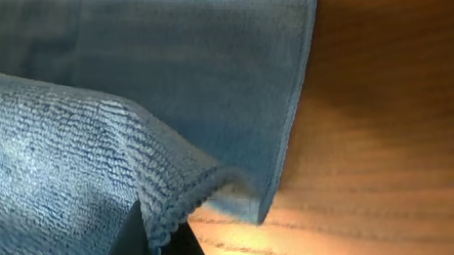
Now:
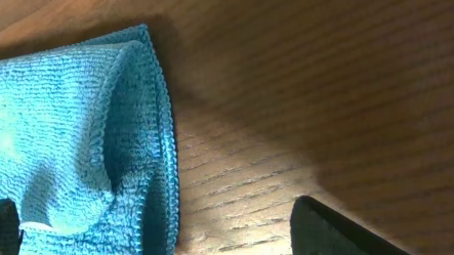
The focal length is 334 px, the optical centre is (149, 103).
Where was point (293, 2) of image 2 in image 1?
out of view
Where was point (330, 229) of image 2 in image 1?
on the gripper
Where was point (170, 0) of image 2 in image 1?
out of view
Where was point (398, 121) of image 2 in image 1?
out of view
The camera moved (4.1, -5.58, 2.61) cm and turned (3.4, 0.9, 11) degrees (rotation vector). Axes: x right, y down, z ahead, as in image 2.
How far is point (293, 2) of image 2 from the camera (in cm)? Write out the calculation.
Same point in image 1: out of view, so can't triangulate
Depth by eye ≈ 11.0 cm
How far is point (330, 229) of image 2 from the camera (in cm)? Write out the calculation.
Same point in image 1: it moves with the camera, so can't triangulate
Depth by eye ≈ 7.2 cm
